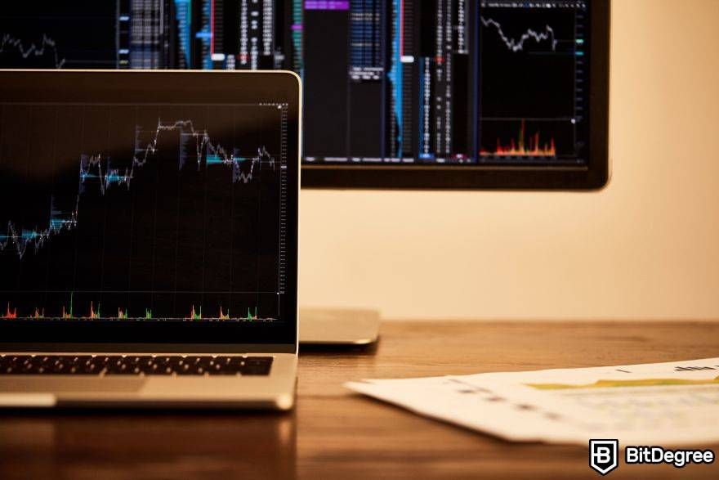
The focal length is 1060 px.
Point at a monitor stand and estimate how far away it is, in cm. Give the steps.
Position in the image: (338, 326)
Endpoints: (300, 326), (378, 326)
Apparent size = 378 - 300 = 78 px
True size: about 8.0 cm
Distance from the camera = focal length * true size / apparent size = 1060 * 8.0 / 78 = 108.7 cm
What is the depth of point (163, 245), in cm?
96.5
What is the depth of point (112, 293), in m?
0.958
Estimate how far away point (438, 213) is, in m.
1.253
